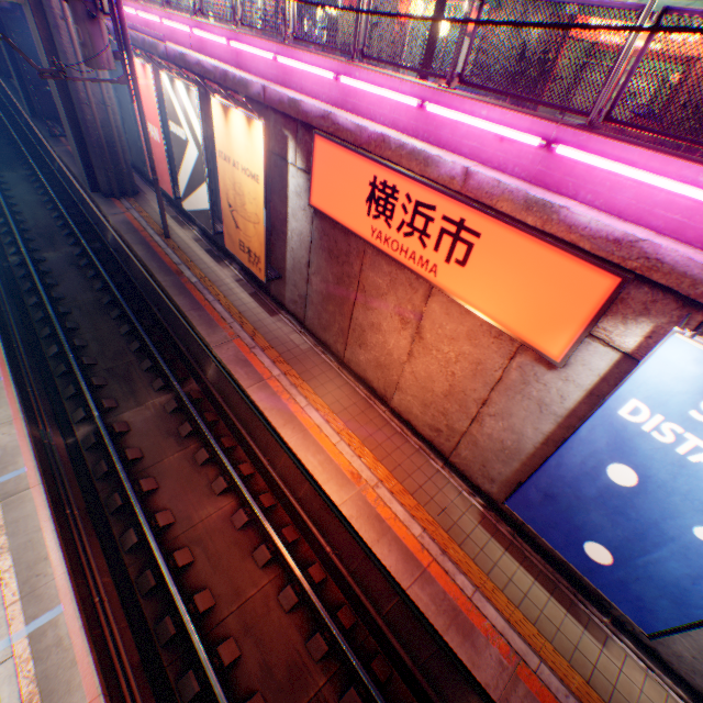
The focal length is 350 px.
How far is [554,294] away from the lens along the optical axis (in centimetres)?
523

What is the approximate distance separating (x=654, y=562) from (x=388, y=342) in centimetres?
597

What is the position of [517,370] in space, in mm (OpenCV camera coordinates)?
(2983, 345, 6301)

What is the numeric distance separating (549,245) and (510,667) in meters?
7.04

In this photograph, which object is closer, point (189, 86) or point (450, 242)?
point (450, 242)

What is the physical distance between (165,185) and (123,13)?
217 inches

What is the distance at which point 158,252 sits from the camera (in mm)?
13938

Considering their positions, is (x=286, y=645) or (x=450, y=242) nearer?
(x=450, y=242)

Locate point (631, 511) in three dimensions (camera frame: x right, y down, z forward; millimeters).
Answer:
(3983, 2277, 5008)

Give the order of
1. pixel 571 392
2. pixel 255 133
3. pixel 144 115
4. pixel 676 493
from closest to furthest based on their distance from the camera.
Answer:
pixel 676 493, pixel 571 392, pixel 255 133, pixel 144 115

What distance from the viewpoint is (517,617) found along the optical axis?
6598mm

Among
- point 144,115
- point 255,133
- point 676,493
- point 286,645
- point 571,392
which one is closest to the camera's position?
point 676,493

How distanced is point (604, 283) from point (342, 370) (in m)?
7.04

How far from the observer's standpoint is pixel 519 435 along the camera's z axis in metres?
6.78

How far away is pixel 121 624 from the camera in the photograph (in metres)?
6.50

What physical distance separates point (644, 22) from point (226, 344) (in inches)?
412

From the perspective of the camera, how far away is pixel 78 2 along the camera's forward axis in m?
9.32

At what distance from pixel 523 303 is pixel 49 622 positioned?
910 cm

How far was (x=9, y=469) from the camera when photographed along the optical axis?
7176mm

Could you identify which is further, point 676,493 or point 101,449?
point 101,449

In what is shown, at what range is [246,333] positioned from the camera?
11.2 metres

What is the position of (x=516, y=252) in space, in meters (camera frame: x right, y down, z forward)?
(2.54, -1.53, 5.41)

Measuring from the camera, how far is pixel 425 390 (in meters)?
8.30
